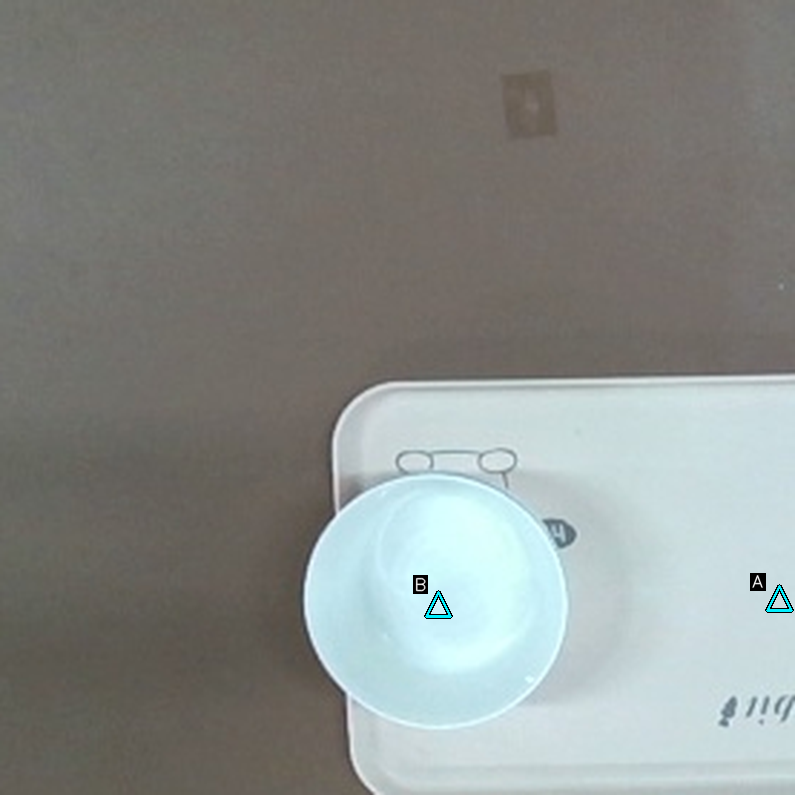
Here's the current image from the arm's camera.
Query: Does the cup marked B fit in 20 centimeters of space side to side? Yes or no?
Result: yes
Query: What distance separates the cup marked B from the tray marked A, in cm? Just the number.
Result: 17.1
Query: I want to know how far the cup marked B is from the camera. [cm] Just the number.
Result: 54.7
